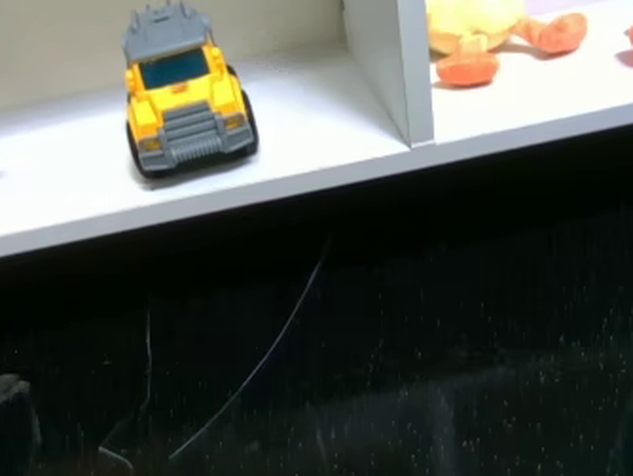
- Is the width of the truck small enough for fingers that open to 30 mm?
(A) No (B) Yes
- (A)
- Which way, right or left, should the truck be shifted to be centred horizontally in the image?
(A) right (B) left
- (A)
